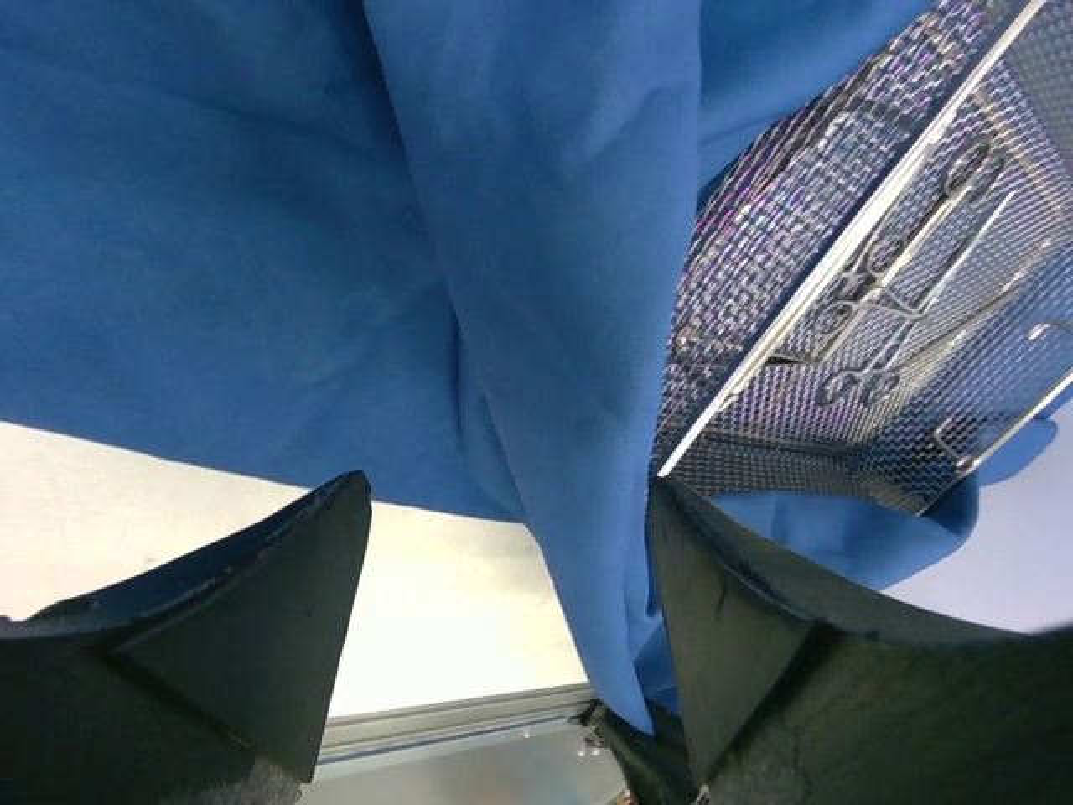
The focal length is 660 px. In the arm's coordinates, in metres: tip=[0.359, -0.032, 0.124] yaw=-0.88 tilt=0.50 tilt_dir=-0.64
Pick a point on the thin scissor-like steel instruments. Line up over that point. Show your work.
Thin scissor-like steel instruments: at (907, 309)
Spot straight below the gripper: (375, 265)
Offset right in the image ≈ 0.310 m
Offset up in the image ≈ -0.116 m
Image right, in the arm's axes = (cos(yaw), sin(yaw)) = (cos(-0.88), sin(-0.88)) = (0.637, -0.771)
Image up, in the arm's axes = (-sin(yaw), cos(yaw)) = (0.771, 0.637)
Move = offset right * image right + offset up * image up = 0.310 * (0.637, -0.771) + (-0.116) * (0.771, 0.637) = (0.108, -0.313) m
New position = tip + move = (0.359, -0.032) + (0.108, -0.313) = (0.467, -0.345) m
Length of the move = sqrt(0.108^2 + (-0.313)^2) = 0.331 m
Lined up already (within 0.02 m)? 0.331 >= 0.02, so no
